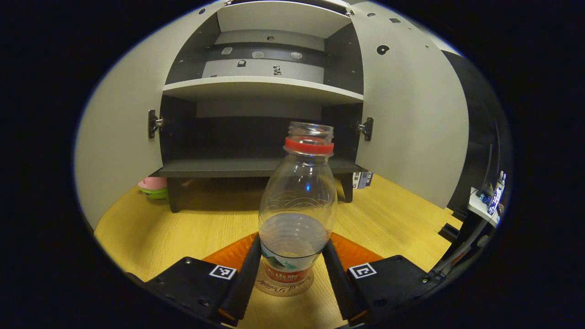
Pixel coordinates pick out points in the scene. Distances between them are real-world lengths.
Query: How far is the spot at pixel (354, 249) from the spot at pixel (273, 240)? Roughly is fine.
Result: 67 millimeters
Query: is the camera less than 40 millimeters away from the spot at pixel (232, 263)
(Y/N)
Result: N
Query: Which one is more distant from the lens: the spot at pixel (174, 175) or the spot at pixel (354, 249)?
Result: the spot at pixel (174, 175)
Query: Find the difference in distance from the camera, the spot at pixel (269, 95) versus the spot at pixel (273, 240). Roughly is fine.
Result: 275 millimeters
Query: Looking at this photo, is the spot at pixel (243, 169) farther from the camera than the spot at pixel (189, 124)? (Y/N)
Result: N
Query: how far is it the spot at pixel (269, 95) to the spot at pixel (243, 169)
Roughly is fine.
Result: 254 millimeters
